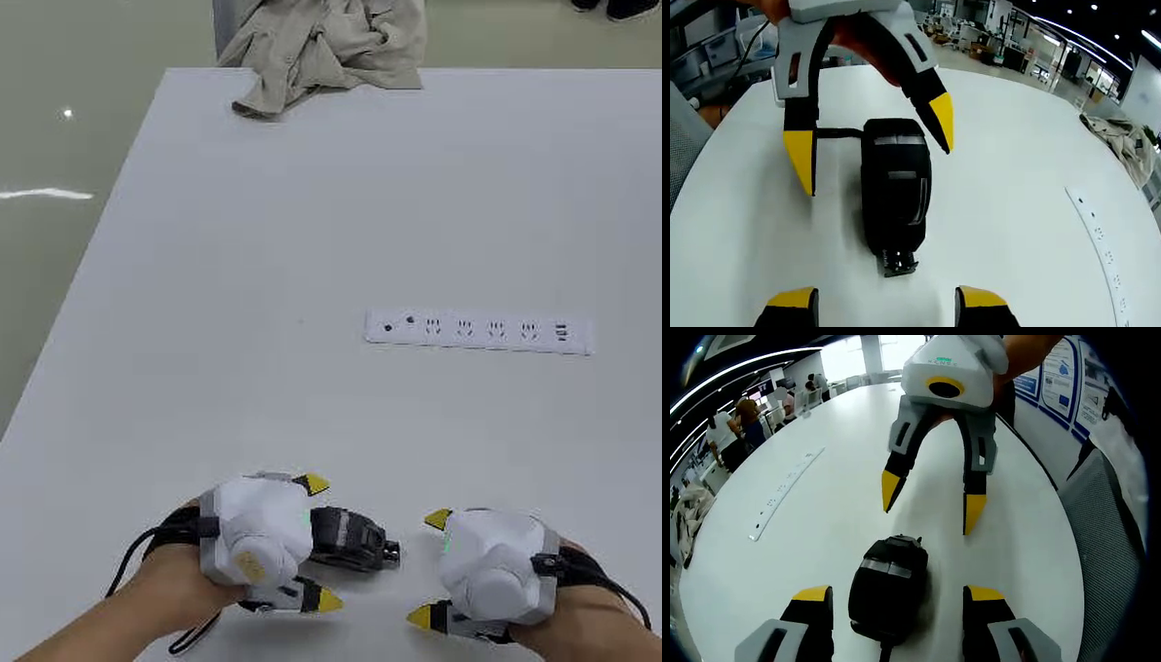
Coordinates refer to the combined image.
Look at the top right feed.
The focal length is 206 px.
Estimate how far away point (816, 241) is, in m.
0.167
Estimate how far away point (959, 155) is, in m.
0.248
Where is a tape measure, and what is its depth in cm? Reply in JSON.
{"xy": [896, 189], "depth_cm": 12.2}
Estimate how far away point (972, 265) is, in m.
0.160
